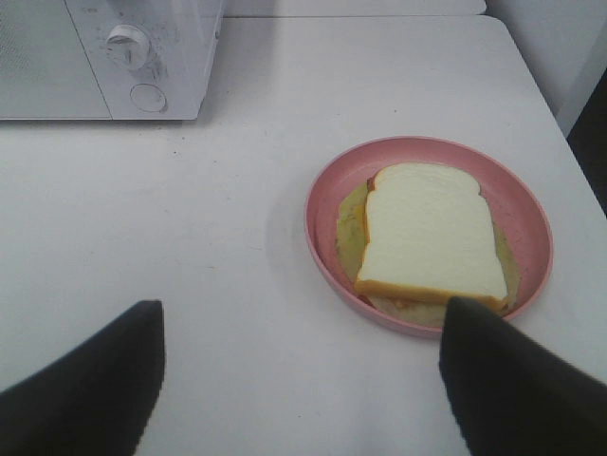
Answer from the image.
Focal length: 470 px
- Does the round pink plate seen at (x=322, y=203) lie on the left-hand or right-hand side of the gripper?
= right
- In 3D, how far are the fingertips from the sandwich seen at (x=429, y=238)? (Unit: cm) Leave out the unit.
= 26.9
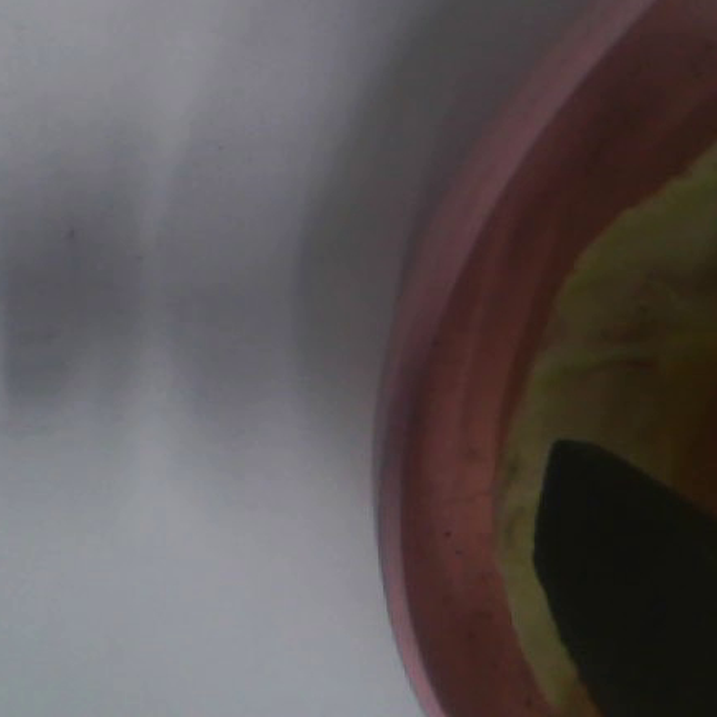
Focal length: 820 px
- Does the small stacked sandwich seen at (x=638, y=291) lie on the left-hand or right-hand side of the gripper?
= right
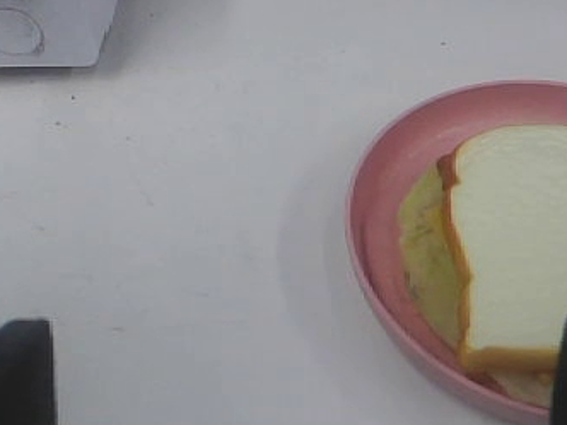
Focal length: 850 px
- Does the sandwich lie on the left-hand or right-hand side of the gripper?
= right
